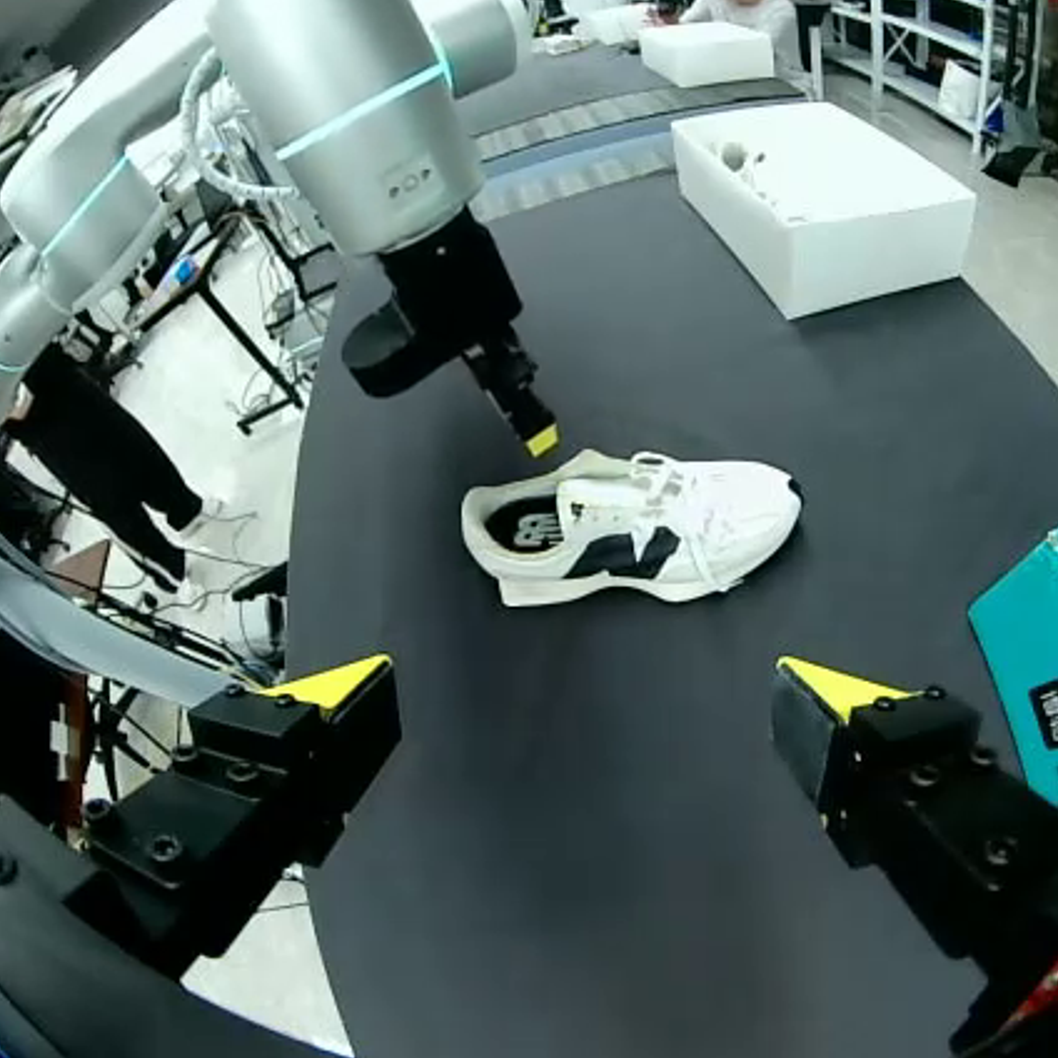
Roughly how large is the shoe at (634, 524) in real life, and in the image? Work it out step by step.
Actual span ≈ 27.8 cm
Edge pixels: (462, 531), (796, 519)
Span in the image = √((796 − 462)² + (531 − 519)²) = 334 px
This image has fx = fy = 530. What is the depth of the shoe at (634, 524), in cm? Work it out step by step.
Distance = focal length × actual span / span in the image = 530 × 27.8 / 334 = 44.1 cm
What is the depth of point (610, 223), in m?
0.795
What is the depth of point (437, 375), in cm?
68.3
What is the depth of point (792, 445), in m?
0.503
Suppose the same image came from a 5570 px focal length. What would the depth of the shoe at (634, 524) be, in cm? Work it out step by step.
Distance = focal length × actual span / span in the image = 5570 × 27.8 / 334 = 463.6 cm
